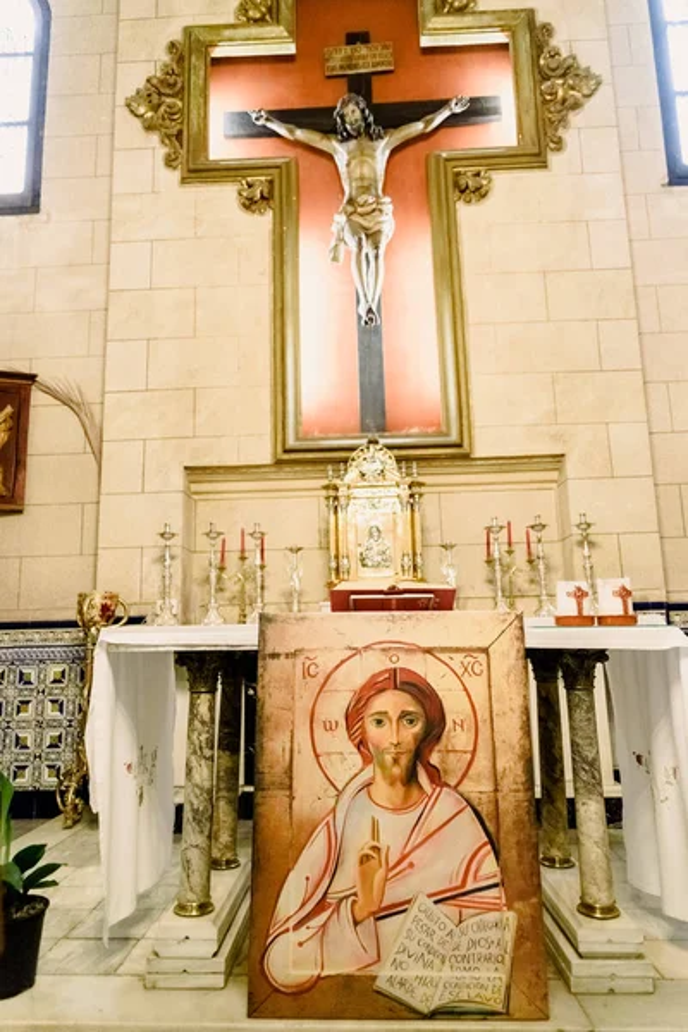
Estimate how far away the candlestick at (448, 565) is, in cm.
429.3
